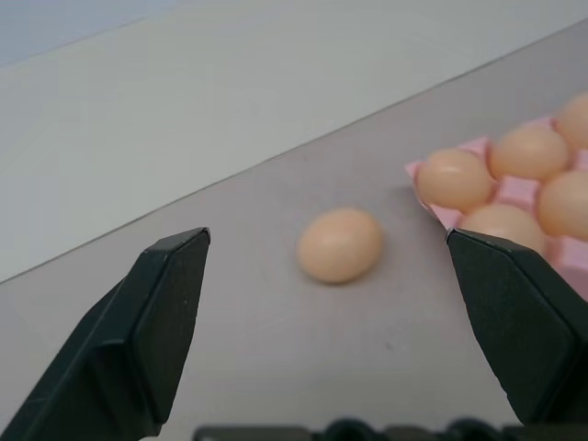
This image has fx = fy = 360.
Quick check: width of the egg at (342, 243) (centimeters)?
Approx. 4.6 centimeters

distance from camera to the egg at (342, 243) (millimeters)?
Approx. 188 millimeters

